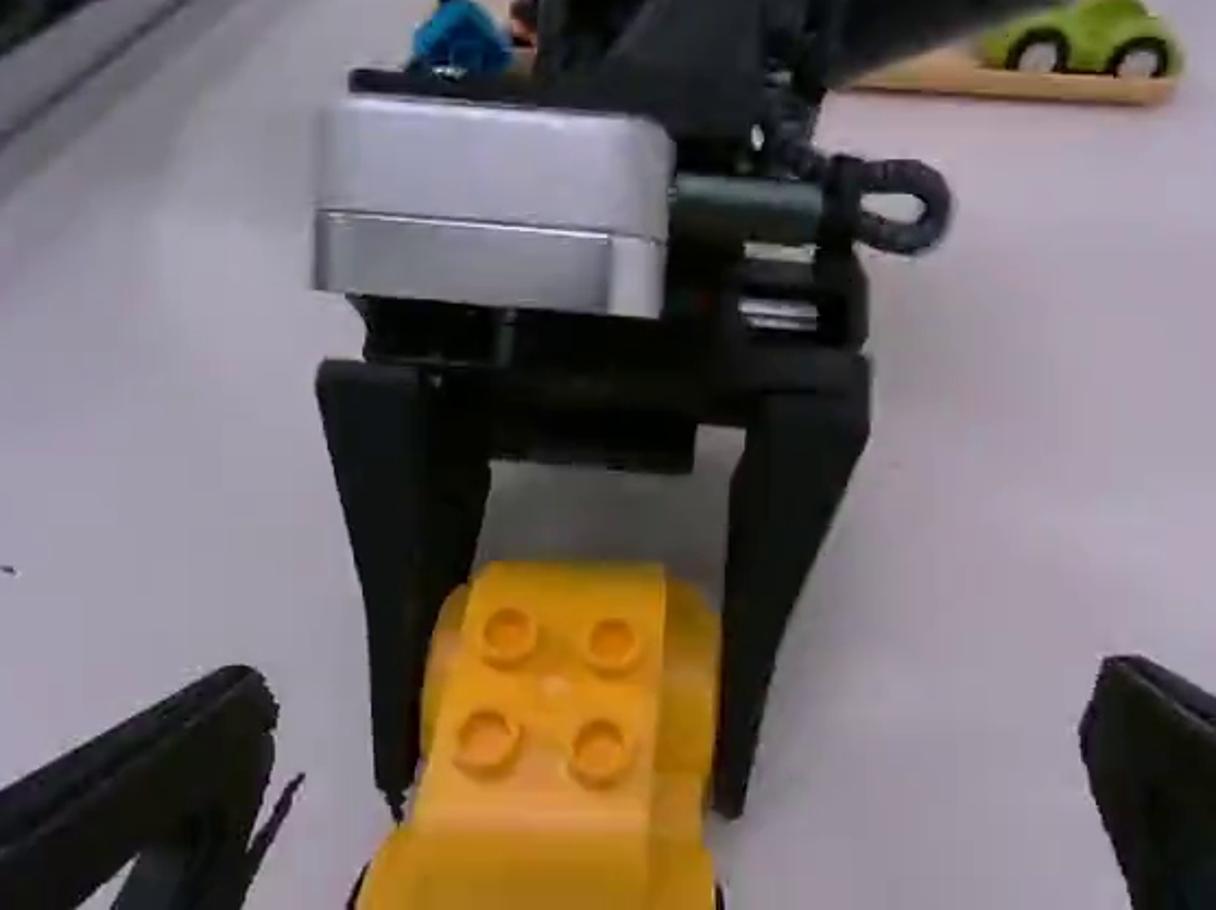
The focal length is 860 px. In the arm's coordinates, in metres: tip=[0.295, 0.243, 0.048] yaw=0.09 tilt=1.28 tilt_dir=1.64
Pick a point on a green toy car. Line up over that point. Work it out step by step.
Green toy car: at (1081, 40)
Where the gripper would land: (666, 864)
Offset right in the picture ~ 0.198 m
Offset up in the picture ~ 0.372 m
Picture right, in the arm's axes = (cos(yaw), sin(yaw)) = (cos(0.09), sin(0.09)) = (0.996, 0.090)
Picture up, in the arm's axes = (-sin(yaw), cos(yaw)) = (-0.090, 0.996)
Move = offset right * picture right + offset up * picture up = 0.198 * (0.996, 0.090) + 0.372 * (-0.090, 0.996) = (0.164, 0.388) m
Target = tip + move = (0.295, 0.243) + (0.164, 0.388) = (0.459, 0.631) m
Distance to move = sqrt(0.164**2 + 0.388**2) = 0.421 m
Lined up already (within 0.02 m)? 0.421 >= 0.02, so no
